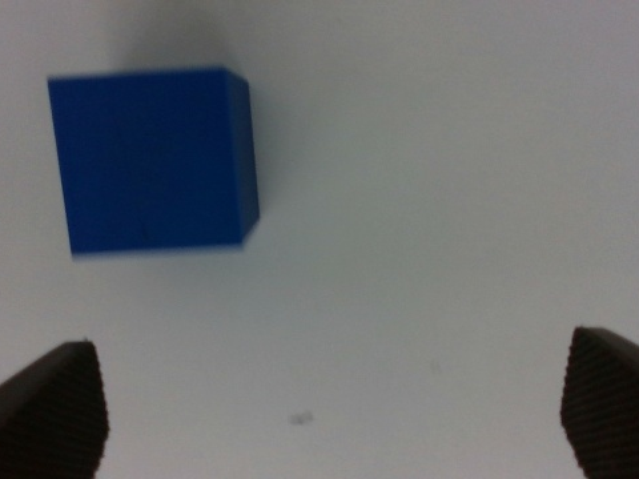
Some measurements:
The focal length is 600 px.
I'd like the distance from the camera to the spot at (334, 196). Approx. 8.7 in
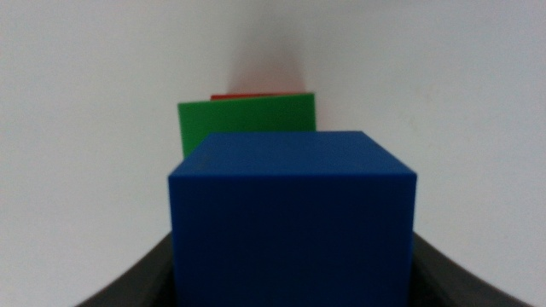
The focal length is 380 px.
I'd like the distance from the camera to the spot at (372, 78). Approx. 8.9 in
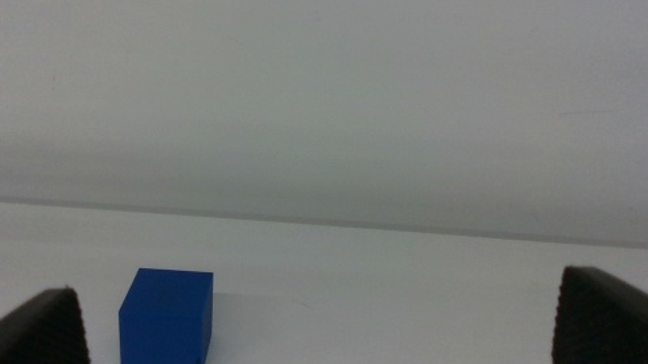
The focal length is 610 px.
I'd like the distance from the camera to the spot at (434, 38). Approx. 23.6 in
